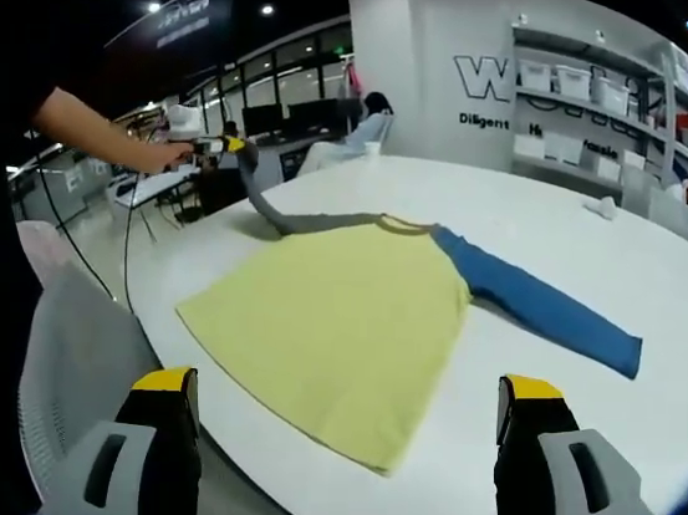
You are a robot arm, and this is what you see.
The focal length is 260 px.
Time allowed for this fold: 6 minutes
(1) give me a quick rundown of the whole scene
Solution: A long-sleeved shirt is spread on a white table in an office-like room, with black, grey and yellow gripper parts at the bottom of the frame. An arm on the left is using a tool at the end of one sleeve. Behind the table there are monitors, a seated person, and shelves with white bins next to wall lettering.
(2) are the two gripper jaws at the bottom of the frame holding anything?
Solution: No, both jaws at the bottom look empty and aren't touching the shirt.
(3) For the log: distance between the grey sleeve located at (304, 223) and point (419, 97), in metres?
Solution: Around 2.389 m
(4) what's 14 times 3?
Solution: It's 42
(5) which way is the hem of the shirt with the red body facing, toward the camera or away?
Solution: The shirt's body is yellow, not red, and its hem faces toward the camera.
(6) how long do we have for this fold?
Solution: We have 6 minutes for this fold.
